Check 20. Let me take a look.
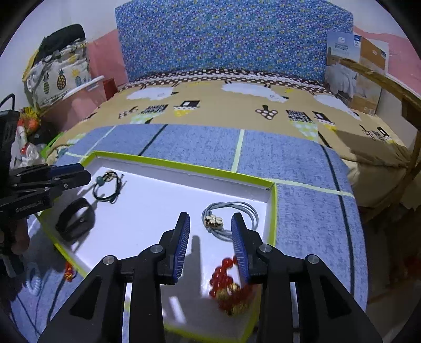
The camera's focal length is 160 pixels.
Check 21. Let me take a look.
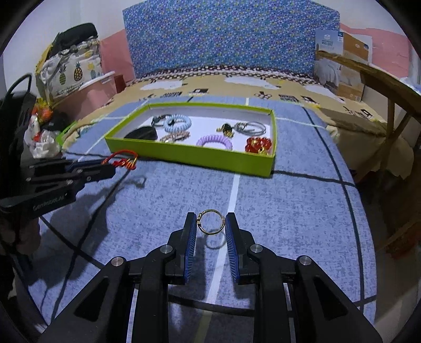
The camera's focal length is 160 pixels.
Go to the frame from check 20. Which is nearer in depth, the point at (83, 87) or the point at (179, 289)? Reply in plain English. The point at (179, 289), I think.
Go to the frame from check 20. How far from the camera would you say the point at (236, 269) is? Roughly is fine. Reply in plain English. It's about 13 centimeters away.
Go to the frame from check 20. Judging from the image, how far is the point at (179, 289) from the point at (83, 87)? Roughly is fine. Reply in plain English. Best guess: 117 centimeters.
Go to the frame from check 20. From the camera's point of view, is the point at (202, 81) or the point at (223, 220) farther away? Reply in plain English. It would be the point at (202, 81).
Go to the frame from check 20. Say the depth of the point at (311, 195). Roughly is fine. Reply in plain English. About 17 centimeters.
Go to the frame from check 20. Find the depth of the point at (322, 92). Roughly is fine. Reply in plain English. The point at (322, 92) sits about 79 centimeters away.
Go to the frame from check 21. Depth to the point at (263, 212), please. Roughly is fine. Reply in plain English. 16 centimeters, roughly.
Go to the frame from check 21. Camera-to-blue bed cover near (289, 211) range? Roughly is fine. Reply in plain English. Close to 16 centimeters.
